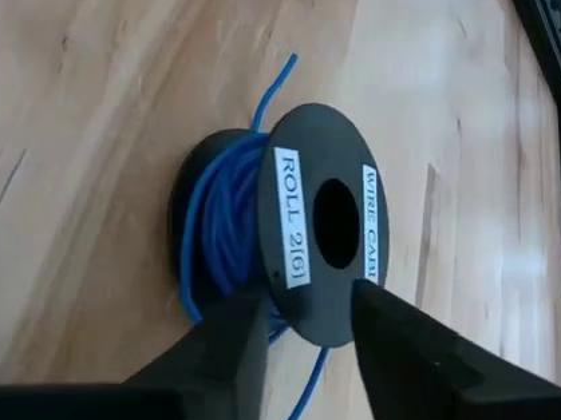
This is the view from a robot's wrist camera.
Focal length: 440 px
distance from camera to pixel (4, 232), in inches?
Somewhere near 3.7 inches.
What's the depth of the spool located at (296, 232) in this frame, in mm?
Approximately 105 millimetres.
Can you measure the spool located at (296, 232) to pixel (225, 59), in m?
approx 0.077 metres
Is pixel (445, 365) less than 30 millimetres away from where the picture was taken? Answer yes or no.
No.
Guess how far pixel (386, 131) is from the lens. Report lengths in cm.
Approximately 22.8 centimetres.
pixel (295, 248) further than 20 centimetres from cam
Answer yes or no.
No.
